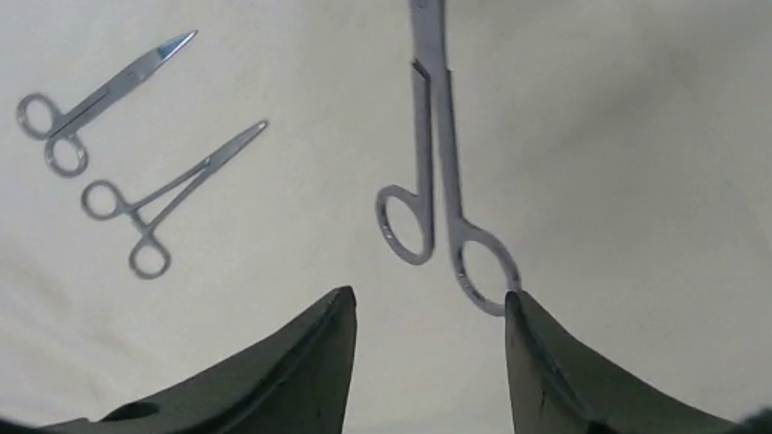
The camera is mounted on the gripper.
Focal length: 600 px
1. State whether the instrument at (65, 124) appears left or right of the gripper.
Left.
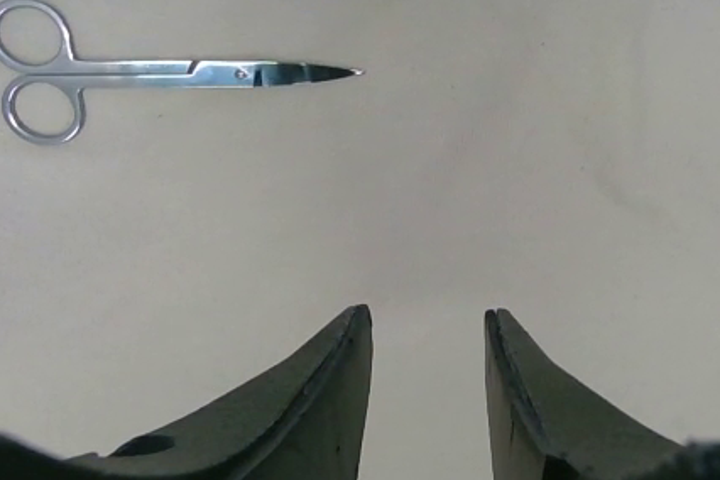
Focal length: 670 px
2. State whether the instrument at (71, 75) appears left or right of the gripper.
Left.
